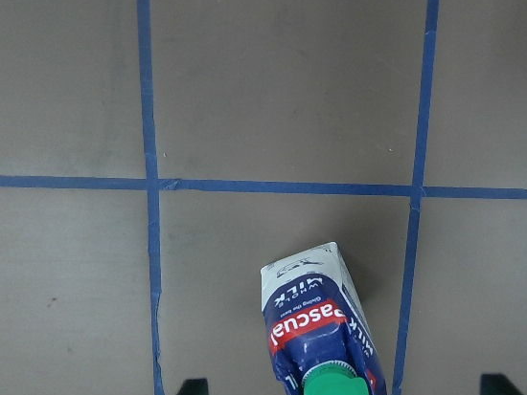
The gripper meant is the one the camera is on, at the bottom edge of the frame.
1. I need the distance from the fingertips to the green cap at x=335, y=393.
(A) 8.2 cm
(B) 14.4 cm
(C) 25.1 cm
A
